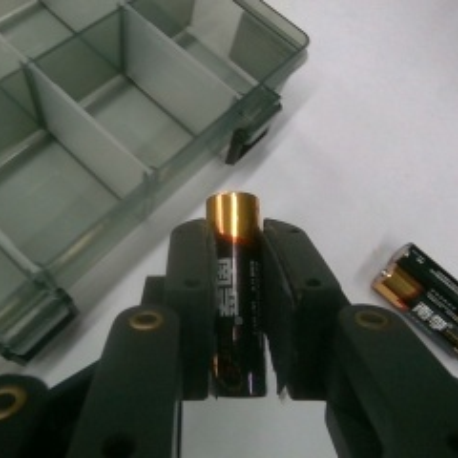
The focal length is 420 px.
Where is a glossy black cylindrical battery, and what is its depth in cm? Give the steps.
Pixel: (231, 207)
Edges: (232, 193), (239, 395)
Size in the image = sqrt((239 - 232)^2 + (395 - 193)^2) = 202 px
True size: about 4.5 cm
Depth = focal length * true size / size in the image = 420 * 4.5 / 202 = 9.4 cm
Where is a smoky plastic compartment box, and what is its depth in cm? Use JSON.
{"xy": [4, 121], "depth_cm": 16.1}
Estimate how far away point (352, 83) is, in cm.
23.0
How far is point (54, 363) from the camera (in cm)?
15.2
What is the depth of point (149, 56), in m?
0.178
